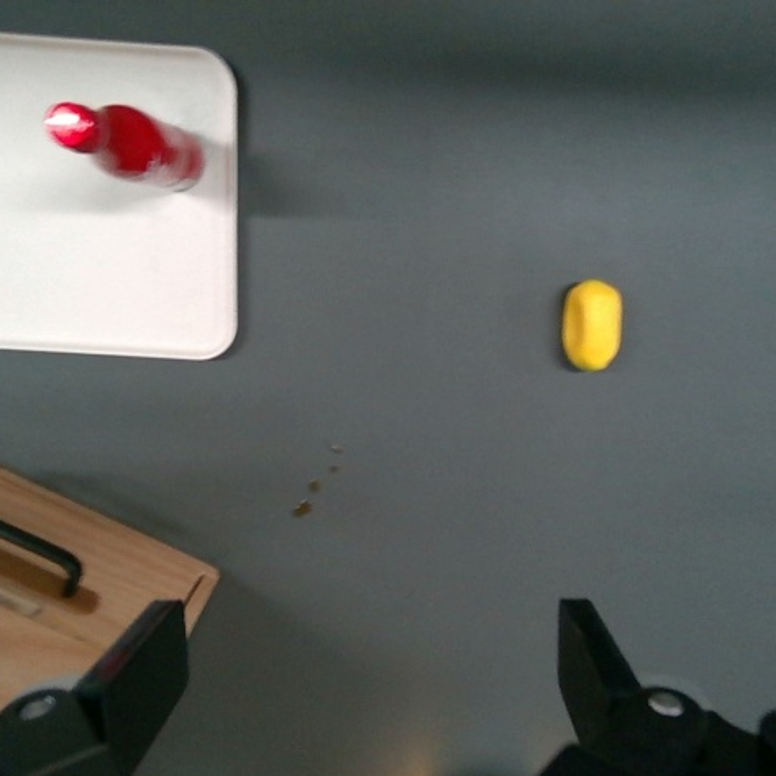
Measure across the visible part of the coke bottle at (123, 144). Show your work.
Actual span ≈ 4.9 cm
Endpoints: (110, 174), (139, 110)
Apparent span = sqrt((139 - 110)^2 + (174 - 110)^2) = 70 px
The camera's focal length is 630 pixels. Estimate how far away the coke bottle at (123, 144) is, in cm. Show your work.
Distance from the camera = focal length * actual span / apparent span = 630 * 4.9 / 70 = 44.1 cm
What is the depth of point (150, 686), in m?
0.12
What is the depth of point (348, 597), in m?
0.66
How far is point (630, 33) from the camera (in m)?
0.54
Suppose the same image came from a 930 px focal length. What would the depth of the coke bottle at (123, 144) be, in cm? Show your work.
Distance from the camera = focal length * actual span / apparent span = 930 * 4.9 / 70 = 65.1 cm
